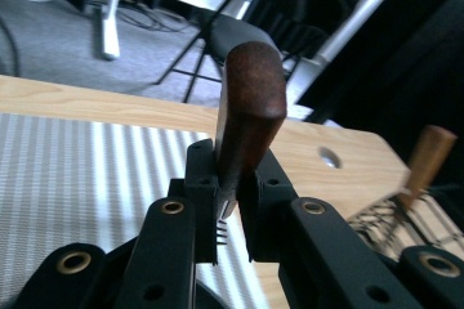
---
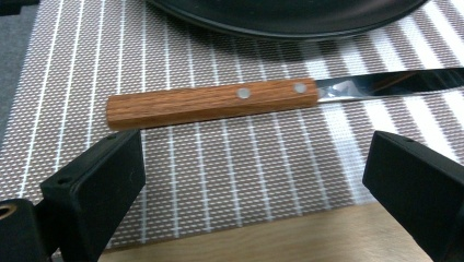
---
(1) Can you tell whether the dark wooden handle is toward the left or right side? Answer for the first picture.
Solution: right
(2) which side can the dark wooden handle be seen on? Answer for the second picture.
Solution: left
